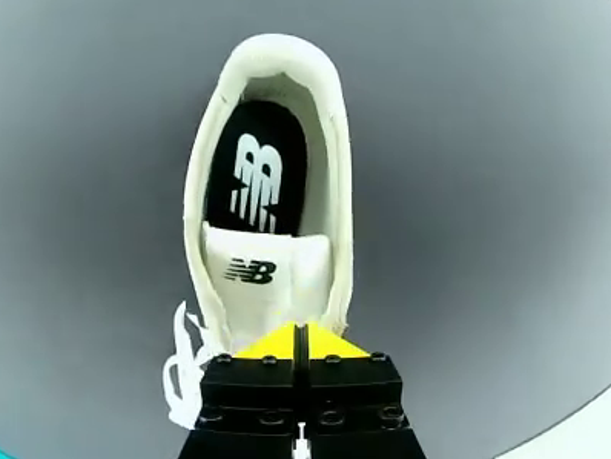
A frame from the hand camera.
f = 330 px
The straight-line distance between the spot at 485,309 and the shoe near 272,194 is 21.3 centimeters.
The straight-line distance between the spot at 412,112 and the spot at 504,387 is 28.9 centimeters.
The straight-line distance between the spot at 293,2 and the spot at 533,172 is 26.5 centimeters.
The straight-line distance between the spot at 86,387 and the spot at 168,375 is 9.3 centimeters.
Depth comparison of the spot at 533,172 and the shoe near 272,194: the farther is the spot at 533,172.
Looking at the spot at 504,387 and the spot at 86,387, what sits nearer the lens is the spot at 86,387.
